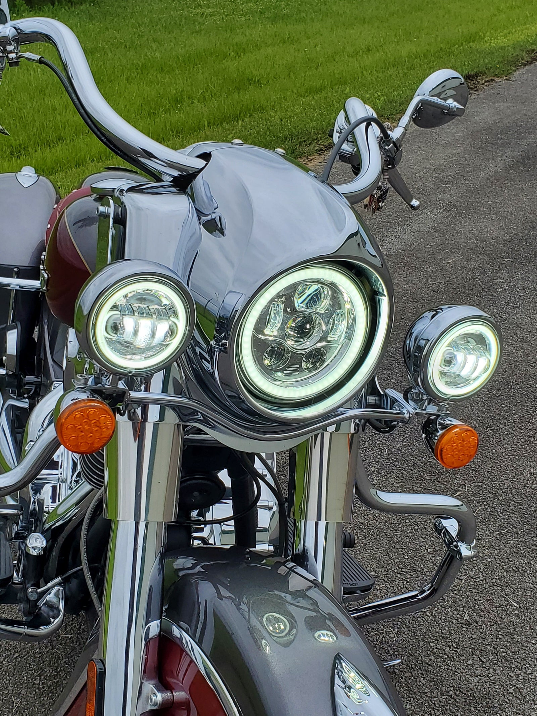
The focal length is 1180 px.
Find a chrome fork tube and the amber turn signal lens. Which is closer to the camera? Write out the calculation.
Chrome fork tube: at (322, 505), depth: about 154.3 cm
Amber turn signal lens: at (85, 426), depth: about 136.5 cm
Comparison: 136.5 < 154.3
Closer: amber turn signal lens
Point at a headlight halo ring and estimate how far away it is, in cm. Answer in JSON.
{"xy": [350, 367], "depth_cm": 142.1}
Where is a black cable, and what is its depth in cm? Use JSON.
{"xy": [92, 123], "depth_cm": 149.0}
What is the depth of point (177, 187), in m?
1.485
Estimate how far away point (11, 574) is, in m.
1.802
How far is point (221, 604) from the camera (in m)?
1.473
